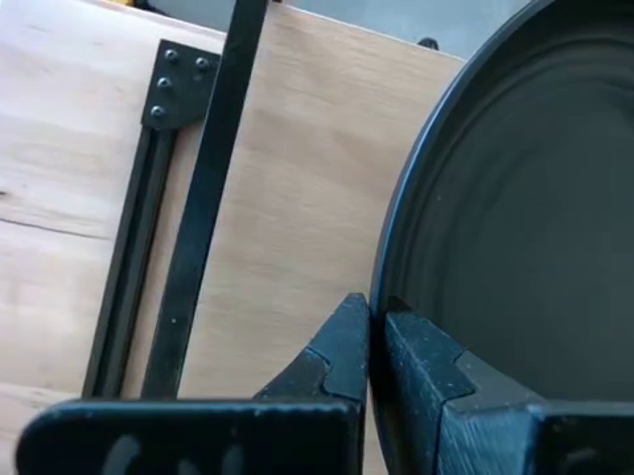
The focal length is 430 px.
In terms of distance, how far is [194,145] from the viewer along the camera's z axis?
307 millimetres

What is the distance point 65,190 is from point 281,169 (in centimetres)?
20.3

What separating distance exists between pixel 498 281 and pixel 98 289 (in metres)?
0.28

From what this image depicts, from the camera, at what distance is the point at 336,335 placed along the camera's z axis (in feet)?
0.26

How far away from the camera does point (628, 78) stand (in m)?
0.13

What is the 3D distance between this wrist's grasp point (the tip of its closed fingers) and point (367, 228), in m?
0.08

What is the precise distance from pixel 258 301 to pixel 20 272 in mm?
217

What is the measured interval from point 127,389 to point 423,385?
0.29 m

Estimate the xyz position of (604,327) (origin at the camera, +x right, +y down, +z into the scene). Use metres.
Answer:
(0.098, 0.031, 0.140)

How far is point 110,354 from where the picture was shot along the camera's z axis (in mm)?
299

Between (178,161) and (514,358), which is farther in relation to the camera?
(178,161)

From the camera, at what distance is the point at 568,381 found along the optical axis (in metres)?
0.14

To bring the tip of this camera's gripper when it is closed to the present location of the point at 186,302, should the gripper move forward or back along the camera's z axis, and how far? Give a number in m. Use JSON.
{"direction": "forward", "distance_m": 0.032}

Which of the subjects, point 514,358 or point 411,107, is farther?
point 411,107

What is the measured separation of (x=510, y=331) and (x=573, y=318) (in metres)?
0.03

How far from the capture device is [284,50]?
181 mm

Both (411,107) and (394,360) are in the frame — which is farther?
(411,107)

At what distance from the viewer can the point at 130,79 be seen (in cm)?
31.1

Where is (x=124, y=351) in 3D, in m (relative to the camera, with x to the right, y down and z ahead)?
(-0.133, 0.079, 0.301)

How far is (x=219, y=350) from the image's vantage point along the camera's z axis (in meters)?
0.17

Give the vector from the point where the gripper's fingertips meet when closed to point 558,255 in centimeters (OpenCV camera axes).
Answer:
(6.3, -1.4, 2.6)

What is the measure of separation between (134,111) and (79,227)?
0.09 metres

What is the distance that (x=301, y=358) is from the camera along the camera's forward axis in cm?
7.0

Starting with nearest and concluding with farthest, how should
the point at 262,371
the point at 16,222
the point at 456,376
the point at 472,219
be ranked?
the point at 456,376
the point at 472,219
the point at 262,371
the point at 16,222

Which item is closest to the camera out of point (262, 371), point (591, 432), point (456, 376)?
point (591, 432)

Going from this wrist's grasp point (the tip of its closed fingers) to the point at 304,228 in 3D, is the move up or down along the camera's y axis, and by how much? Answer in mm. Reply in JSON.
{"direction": "up", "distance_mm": 24}

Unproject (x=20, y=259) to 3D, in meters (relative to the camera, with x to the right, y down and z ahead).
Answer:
(-0.202, 0.015, 0.300)
